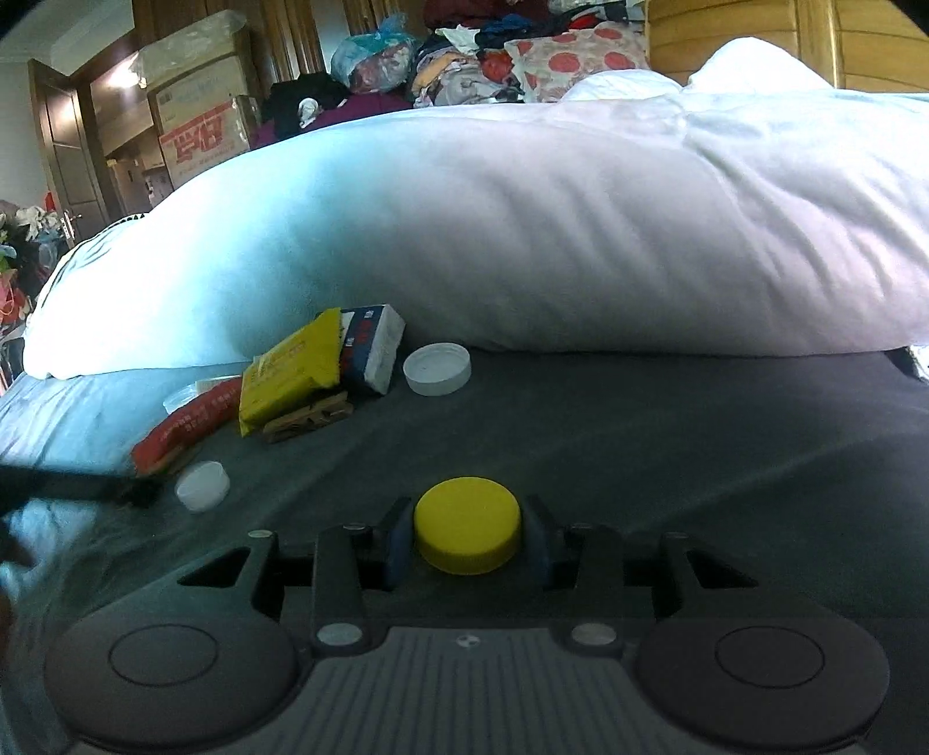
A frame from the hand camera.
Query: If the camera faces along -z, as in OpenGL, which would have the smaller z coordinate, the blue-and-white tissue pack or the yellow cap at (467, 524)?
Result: The blue-and-white tissue pack.
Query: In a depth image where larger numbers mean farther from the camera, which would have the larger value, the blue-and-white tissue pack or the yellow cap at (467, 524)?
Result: The blue-and-white tissue pack.
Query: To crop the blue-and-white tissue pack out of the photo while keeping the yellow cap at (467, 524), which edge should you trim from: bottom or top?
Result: Top.
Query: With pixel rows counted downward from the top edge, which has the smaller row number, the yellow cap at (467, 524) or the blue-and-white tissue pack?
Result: The blue-and-white tissue pack.
